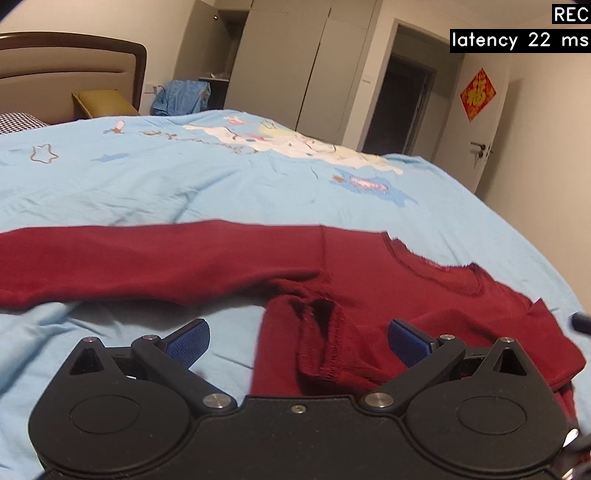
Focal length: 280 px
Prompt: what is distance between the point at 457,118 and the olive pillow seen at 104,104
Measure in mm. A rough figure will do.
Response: Approx. 2872 mm.

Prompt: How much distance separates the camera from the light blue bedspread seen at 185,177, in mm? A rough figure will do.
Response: Approx. 435 mm.

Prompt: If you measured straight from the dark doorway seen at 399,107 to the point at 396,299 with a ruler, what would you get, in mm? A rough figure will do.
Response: Approx. 4328 mm.

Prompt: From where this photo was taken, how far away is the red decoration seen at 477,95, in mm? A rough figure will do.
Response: Approx. 1809 mm.

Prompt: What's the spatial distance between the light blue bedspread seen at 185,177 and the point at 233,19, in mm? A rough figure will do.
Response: Approx. 3206 mm.

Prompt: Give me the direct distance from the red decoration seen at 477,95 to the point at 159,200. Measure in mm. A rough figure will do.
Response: Approx. 2686 mm.

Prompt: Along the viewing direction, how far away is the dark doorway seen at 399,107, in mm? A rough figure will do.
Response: Approx. 3667 mm.

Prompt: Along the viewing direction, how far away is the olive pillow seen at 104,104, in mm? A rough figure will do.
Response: Approx. 1106 mm.

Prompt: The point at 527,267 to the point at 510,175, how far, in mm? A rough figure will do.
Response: Approx. 1935 mm.

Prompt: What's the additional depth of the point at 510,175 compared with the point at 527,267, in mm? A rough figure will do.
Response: Approx. 1300 mm.

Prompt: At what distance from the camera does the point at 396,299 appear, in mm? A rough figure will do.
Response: Approx. 284 mm.

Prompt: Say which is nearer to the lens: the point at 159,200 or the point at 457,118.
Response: The point at 159,200.

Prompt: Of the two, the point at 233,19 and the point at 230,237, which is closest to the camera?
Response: The point at 230,237.

